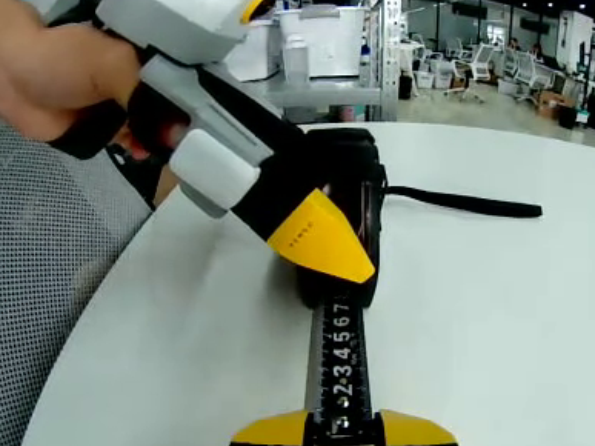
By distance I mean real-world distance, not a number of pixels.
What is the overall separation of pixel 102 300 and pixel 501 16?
255.47 inches

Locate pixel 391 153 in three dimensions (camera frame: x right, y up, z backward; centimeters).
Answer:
(10.7, 8.3, -36.4)

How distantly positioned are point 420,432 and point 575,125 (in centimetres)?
490.1

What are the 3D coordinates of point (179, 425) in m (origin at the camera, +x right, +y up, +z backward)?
(-0.061, -0.093, -0.128)

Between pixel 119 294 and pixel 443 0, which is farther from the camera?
pixel 443 0

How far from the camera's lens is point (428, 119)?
299.8 centimetres

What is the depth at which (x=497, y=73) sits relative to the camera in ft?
13.252

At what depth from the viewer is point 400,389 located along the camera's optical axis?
132mm

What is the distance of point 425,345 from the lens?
0.150 meters

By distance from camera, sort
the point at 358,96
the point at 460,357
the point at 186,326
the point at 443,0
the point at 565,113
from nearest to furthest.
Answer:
the point at 460,357 → the point at 186,326 → the point at 358,96 → the point at 565,113 → the point at 443,0

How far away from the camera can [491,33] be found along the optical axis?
426.3cm

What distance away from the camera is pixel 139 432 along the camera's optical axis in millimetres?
124

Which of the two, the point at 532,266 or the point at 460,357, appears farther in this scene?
the point at 532,266

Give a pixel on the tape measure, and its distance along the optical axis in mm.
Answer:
(346, 205), 165 mm

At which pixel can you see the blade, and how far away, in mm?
(339,356), 138 mm

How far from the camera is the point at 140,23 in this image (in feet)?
0.390

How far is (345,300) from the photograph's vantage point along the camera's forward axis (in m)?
0.168

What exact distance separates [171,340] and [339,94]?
89.0 cm

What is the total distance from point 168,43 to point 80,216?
192 millimetres
